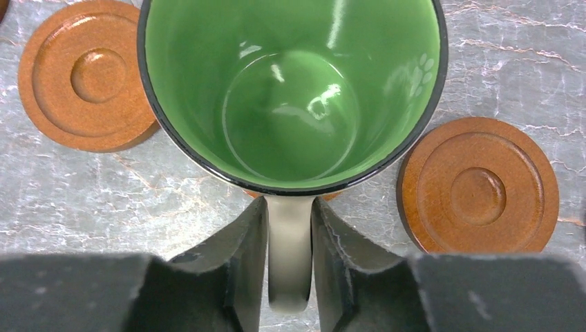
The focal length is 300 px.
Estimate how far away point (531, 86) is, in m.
0.22
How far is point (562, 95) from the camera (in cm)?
22.2
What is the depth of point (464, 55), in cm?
22.4
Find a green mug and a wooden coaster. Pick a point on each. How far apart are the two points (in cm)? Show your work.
Green mug: at (294, 86), depth ~ 16.5 cm
Wooden coaster: at (479, 195), depth ~ 20.8 cm
Gap across the image ~ 14.6 cm
Depth gap = 20.8 - 16.5 = 4.3 cm
Distance = sqrt(gap across the image**2 + depth gap**2) = sqrt(14.6**2 + 4.3**2) = 15.2 cm
